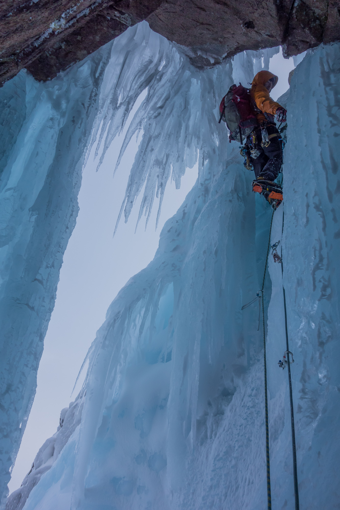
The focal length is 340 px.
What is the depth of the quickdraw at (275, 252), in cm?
298.2
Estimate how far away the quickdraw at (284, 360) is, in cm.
217.4
